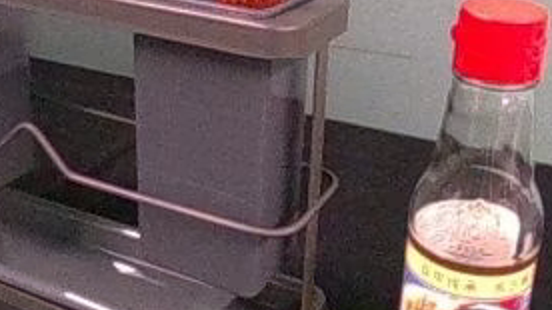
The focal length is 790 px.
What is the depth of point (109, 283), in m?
0.37
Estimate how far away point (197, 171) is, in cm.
30.9
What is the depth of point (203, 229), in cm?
31.5
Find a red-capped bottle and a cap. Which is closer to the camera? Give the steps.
Red-capped bottle: at (473, 249), depth ~ 25.2 cm
Cap: at (499, 33), depth ~ 22.5 cm
Compare the depths: 22.5 < 25.2
Closer to the camera: cap
